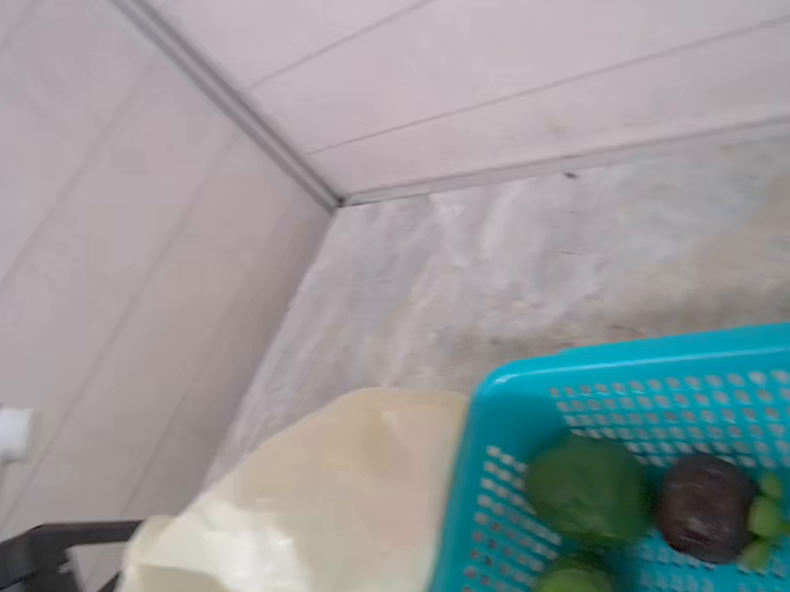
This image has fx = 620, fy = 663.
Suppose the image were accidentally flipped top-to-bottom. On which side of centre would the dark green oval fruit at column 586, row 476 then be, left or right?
right
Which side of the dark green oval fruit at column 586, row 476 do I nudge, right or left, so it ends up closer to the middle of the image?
right
